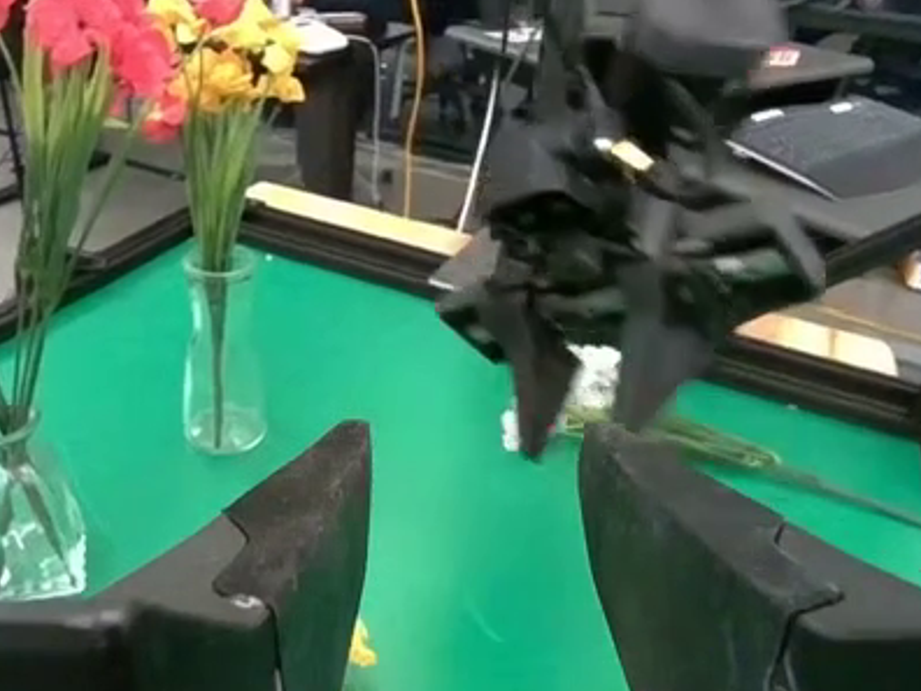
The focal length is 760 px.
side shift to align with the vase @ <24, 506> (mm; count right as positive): -204
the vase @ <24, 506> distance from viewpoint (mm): 401
